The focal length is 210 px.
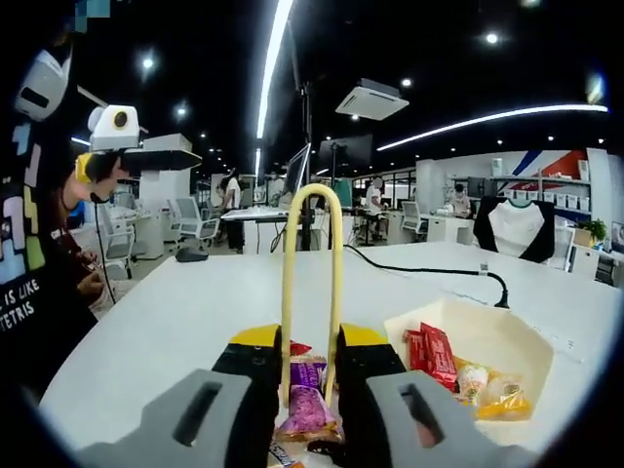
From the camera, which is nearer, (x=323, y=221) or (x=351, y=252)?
(x=351, y=252)

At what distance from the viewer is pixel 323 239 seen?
2164mm

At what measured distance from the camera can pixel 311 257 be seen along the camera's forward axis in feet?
1.919

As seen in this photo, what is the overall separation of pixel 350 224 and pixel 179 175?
413.0 centimetres

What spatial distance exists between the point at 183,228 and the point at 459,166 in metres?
6.249

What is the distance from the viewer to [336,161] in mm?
1872

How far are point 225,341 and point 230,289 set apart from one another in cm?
15.9

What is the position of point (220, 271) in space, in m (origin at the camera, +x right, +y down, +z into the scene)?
(-0.205, 0.089, 0.434)

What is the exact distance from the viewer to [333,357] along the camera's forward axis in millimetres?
91

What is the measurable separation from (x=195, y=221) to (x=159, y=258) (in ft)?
3.595

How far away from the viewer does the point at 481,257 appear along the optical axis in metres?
0.534

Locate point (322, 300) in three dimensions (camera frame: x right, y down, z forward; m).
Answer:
(0.020, 0.111, 0.321)

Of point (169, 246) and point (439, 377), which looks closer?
point (439, 377)

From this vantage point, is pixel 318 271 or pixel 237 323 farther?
pixel 318 271

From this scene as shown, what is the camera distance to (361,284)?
1.273ft

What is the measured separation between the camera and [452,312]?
0.686 feet

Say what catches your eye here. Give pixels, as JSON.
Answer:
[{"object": "purple snack packet", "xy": [305, 394]}, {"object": "tray", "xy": [506, 337]}, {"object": "black cable", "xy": [429, 270]}]

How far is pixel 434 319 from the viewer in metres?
0.210
